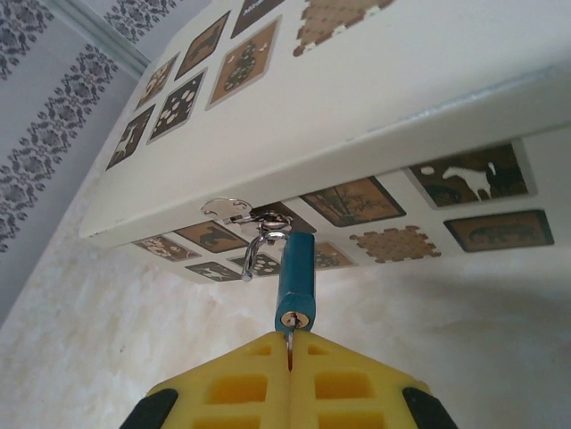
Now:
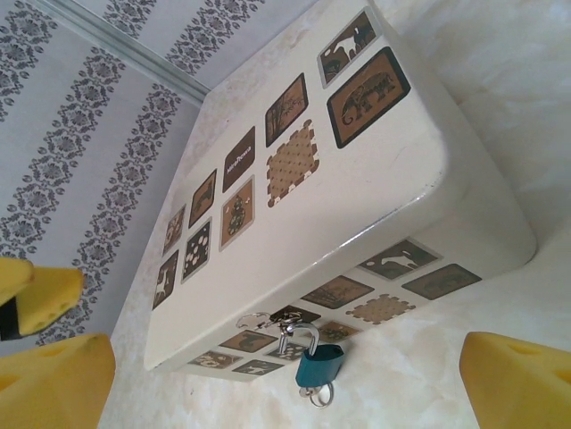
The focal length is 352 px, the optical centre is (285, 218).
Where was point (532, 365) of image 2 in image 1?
on the gripper
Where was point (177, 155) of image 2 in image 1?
[109, 126]
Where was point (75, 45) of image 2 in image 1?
out of view
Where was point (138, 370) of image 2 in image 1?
[42, 349]
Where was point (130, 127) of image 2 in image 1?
[54, 85]
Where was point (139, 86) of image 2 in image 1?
[69, 43]
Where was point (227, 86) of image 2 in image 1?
hidden
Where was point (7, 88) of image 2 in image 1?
out of view
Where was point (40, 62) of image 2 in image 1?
out of view
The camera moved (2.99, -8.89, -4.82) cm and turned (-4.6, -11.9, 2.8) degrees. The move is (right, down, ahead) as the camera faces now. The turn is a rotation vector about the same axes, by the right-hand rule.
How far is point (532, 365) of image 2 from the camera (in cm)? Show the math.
Match in image 1: it moves with the camera, so can't triangulate
Estimated depth ≈ 7.2 cm
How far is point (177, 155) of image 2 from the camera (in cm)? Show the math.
Match in image 1: (109, 126)
Lens distortion: small
Corrected for the turn = (109, 126) rotated by (4.6, 11.9, -2.8) degrees = (186, 110)
Shift in y = 110 - 155 = -45 px
Pixels from centre = 110 - 218 = -108 px
Depth = (focal length × move down - pixels from centre × move ahead) / shift = (352 × (-8.89) - (-108) × (-4.82)) / (-45) = (-3129.28 - 520.56) / (-45) = -3649.84 / (-45) = 81.1 cm
